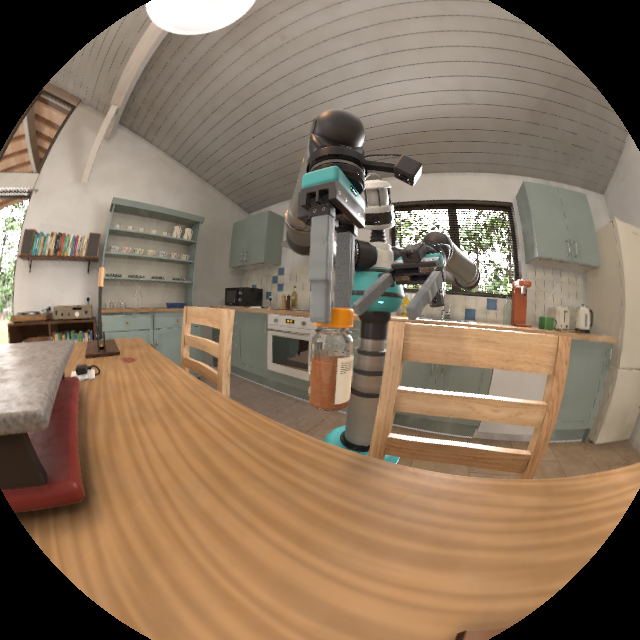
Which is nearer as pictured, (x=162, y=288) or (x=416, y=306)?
(x=416, y=306)

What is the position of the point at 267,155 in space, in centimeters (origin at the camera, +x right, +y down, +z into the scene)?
(-61.5, -192.7, 199.4)

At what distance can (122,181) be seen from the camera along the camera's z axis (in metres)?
1.45

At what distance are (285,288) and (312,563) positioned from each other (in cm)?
286.1

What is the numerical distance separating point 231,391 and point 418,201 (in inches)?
113.75

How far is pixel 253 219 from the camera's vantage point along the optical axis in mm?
2733

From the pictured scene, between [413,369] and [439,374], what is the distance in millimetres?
205

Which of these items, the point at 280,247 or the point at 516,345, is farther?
the point at 280,247

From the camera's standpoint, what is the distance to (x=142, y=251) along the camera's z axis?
5.878 feet

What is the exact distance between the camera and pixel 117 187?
1419 millimetres

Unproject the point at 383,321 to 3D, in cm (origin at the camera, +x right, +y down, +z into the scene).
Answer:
(23.0, 0.5, 76.6)

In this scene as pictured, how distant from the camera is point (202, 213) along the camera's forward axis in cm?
256.2

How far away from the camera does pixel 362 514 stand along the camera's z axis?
0.16 metres

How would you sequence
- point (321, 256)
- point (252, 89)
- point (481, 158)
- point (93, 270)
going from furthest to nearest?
1. point (93, 270)
2. point (481, 158)
3. point (252, 89)
4. point (321, 256)

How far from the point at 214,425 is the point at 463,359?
0.48 meters

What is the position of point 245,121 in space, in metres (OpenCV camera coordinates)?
(-0.770, -2.051, 1.492)

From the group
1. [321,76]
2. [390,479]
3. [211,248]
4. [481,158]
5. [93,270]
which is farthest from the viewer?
[211,248]

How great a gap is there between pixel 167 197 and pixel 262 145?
1.42m

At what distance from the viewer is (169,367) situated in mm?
577

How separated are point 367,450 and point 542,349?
72.5cm

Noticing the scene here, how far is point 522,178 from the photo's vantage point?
3.981 feet

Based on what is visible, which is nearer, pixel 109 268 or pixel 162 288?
pixel 109 268

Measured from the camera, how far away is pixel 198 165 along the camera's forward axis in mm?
2126
